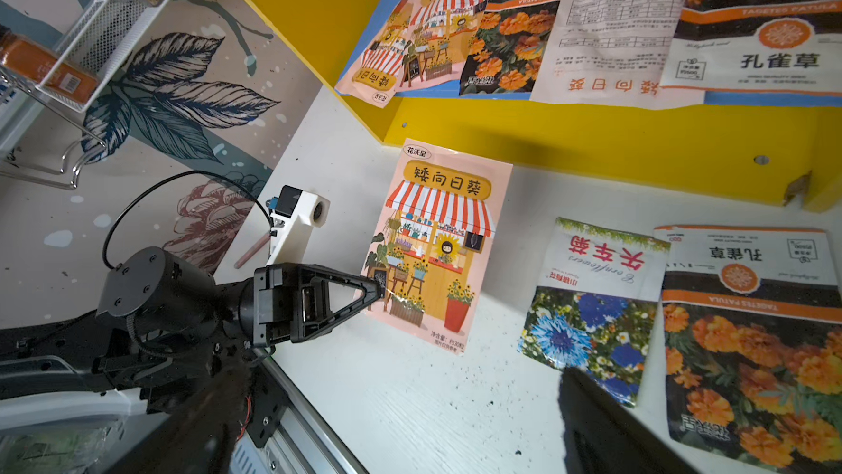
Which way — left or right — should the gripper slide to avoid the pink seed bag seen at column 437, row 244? Left.
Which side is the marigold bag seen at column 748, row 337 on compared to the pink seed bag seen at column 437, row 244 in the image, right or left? Right.
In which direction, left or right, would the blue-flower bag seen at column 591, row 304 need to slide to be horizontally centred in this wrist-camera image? Left.
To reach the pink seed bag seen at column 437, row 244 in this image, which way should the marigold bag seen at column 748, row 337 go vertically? Up.
